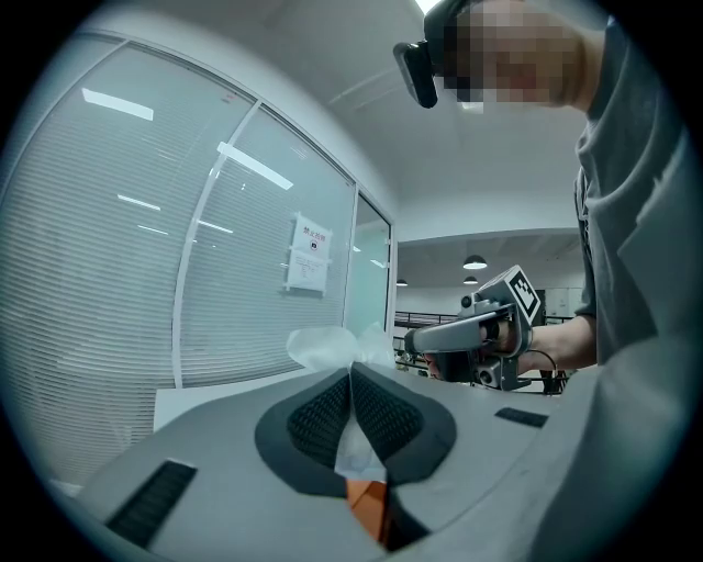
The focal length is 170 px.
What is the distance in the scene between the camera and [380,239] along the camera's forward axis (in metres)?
2.035

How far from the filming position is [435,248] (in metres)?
4.693

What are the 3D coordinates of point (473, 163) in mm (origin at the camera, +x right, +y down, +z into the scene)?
(1758, -1684, 1750)

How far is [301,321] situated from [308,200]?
810 mm

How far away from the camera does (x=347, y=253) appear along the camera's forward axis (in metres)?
1.392

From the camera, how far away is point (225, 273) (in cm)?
66.1

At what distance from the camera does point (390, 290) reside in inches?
83.66

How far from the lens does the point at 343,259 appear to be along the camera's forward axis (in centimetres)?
134.7

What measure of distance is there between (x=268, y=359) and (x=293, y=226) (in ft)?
2.595

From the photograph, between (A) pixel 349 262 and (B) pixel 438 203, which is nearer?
(A) pixel 349 262

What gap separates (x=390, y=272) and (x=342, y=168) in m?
1.367

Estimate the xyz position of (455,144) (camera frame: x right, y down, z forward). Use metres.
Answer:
(1.487, -1.949, 1.734)

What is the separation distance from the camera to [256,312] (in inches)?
30.62

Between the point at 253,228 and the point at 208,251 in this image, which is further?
the point at 253,228

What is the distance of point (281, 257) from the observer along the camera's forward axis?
2.965ft

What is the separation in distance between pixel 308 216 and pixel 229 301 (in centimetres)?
71.0

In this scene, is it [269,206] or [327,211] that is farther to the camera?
[327,211]

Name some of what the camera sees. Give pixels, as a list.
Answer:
- orange box (368, 499)
